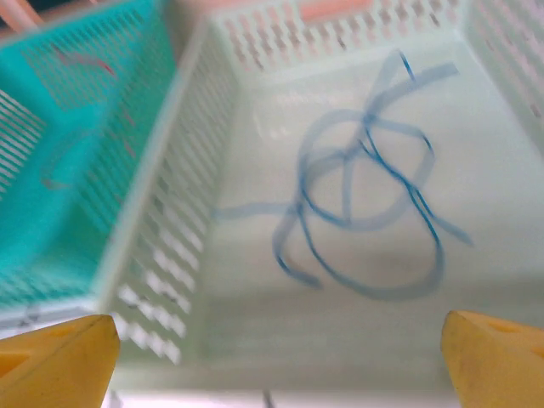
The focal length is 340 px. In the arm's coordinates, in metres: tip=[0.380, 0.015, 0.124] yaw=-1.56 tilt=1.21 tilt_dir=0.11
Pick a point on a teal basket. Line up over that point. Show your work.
Teal basket: at (86, 82)
Going straight down, the gripper lands: below the image
Offset right in the image ≈ -0.248 m
Offset up in the image ≈ 0.352 m
Image right, in the arm's axes = (cos(yaw), sin(yaw)) = (cos(-1.56), sin(-1.56)) = (0.011, -1.000)
Image up, in the arm's axes = (-sin(yaw), cos(yaw)) = (1.000, 0.011)
Move = offset right × image right + offset up × image up = -0.248 × (0.011, -1.000) + 0.352 × (1.000, 0.011) = (0.349, 0.252) m
Goal = tip + move = (0.380, 0.015) + (0.349, 0.252) = (0.729, 0.267) m
Distance to move = √(0.349² + 0.252²) = 0.430 m
Lined up before the move (within 0.02 m)? 0.430 ≥ 0.02, so no
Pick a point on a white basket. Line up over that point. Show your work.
White basket: at (195, 289)
Going straight down, the gripper lands: below the image
Offset right in the image ≈ -0.082 m
Offset up in the image ≈ 0.073 m
Image right, in the arm's axes = (cos(yaw), sin(yaw)) = (cos(-1.56), sin(-1.56)) = (0.011, -1.000)
Image up, in the arm's axes = (-sin(yaw), cos(yaw)) = (1.000, 0.011)
Move = offset right × image right + offset up × image up = -0.082 × (0.011, -1.000) + 0.073 × (1.000, 0.011) = (0.072, 0.083) m
Goal = tip + move = (0.380, 0.015) + (0.072, 0.083) = (0.452, 0.098) m
Distance to move = √(0.072² + 0.083²) = 0.110 m
Lined up before the move (within 0.02 m)? 0.110 ≥ 0.02, so no
